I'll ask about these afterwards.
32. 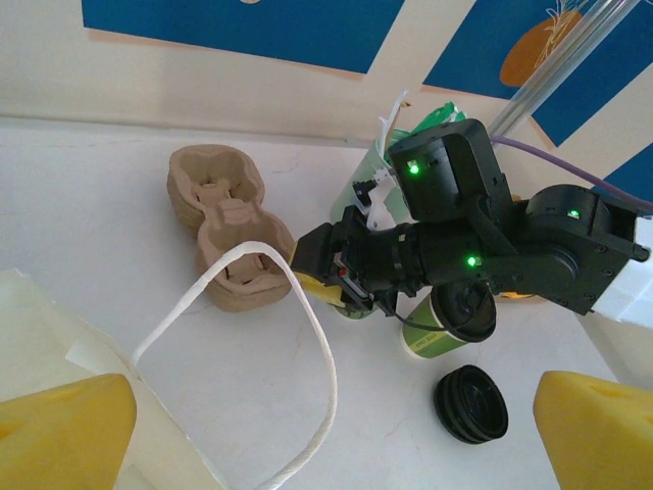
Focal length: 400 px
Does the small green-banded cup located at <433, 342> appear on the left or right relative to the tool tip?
Right.
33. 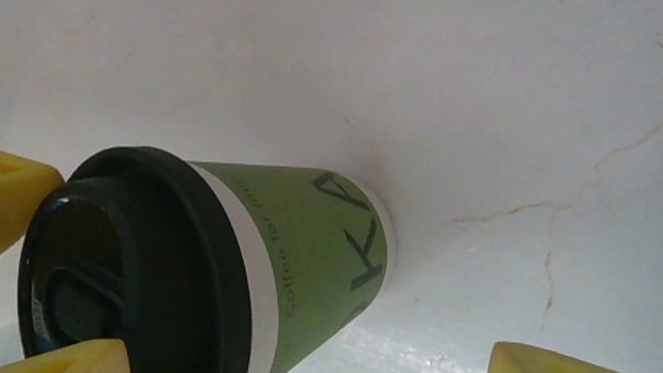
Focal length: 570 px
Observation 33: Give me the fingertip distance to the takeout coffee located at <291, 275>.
About 6.2 cm.
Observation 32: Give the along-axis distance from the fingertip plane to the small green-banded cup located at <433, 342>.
About 33.1 cm.
